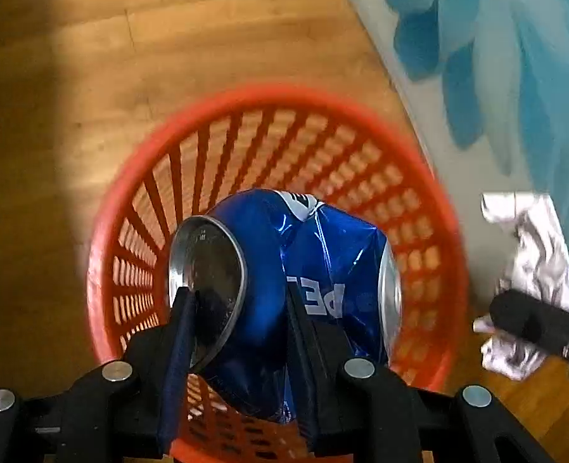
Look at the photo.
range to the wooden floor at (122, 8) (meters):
0.474
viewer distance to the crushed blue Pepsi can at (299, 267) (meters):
0.123
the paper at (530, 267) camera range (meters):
0.160
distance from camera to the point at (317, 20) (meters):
0.574
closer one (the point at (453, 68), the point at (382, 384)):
point at (382, 384)
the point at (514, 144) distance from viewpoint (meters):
0.424
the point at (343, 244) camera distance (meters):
0.147
